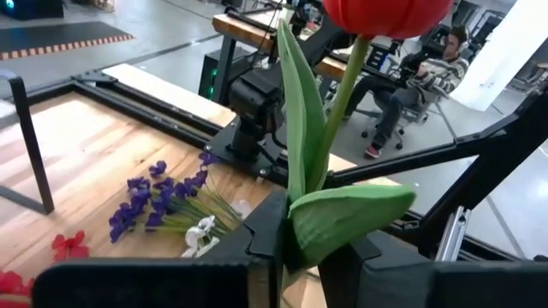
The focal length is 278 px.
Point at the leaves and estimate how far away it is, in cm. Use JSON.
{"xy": [343, 217], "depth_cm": 6.9}
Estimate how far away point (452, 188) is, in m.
0.442
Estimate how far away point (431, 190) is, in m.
2.281
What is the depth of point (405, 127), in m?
3.282
